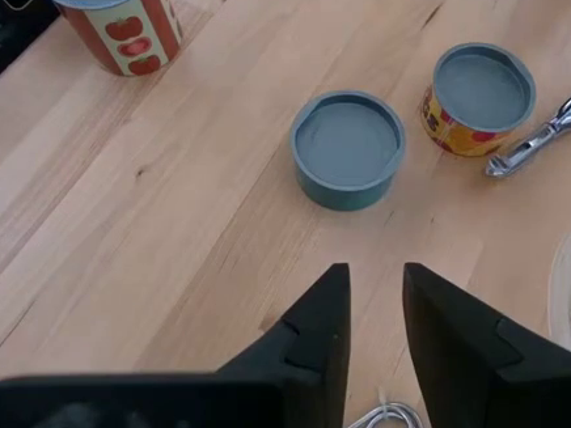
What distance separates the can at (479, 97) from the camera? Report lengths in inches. 10.1 in
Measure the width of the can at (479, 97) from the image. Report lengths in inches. 2.3 in
